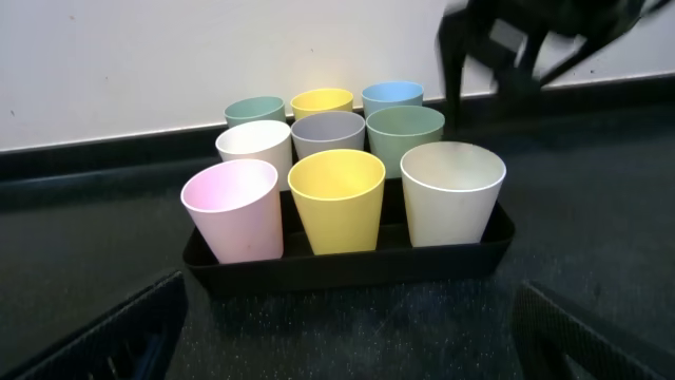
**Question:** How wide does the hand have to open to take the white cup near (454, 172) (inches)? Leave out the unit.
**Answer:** 2.6

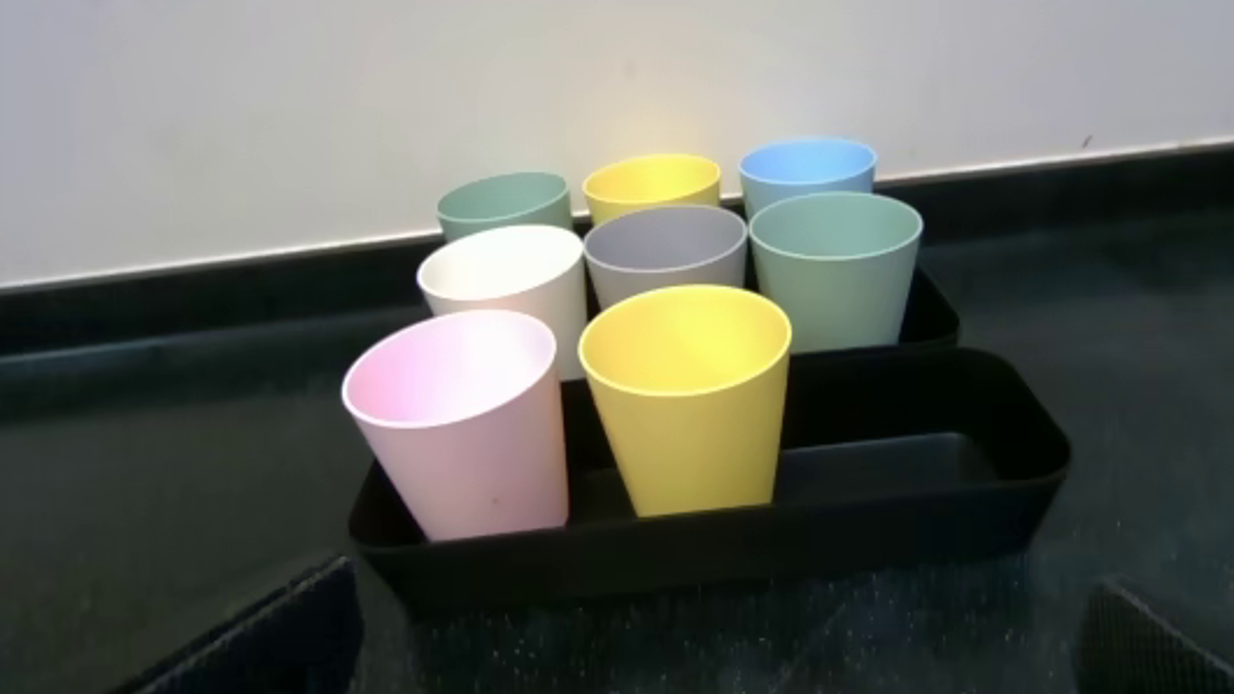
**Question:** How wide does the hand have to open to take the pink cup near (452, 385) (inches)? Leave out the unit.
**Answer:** 2.6

